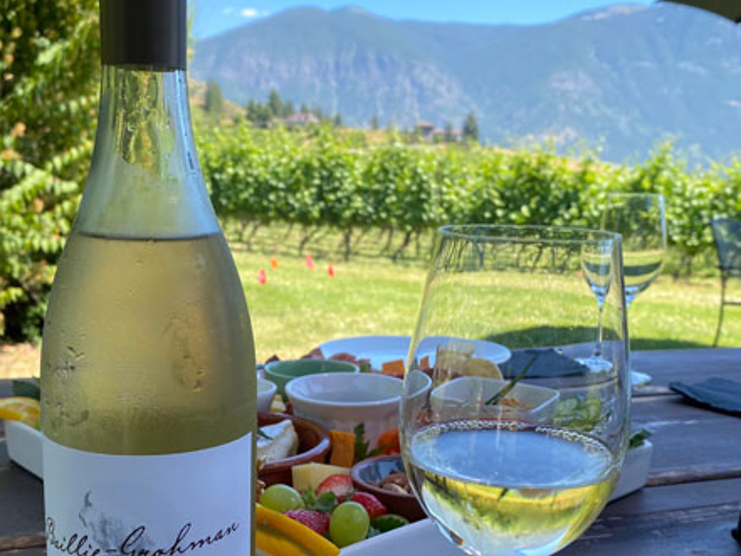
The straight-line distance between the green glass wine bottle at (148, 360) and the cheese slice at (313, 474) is 165 mm.
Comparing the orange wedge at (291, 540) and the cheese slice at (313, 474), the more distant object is the cheese slice.
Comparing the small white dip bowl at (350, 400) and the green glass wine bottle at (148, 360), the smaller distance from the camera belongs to the green glass wine bottle.
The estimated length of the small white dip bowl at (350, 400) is 91 mm.
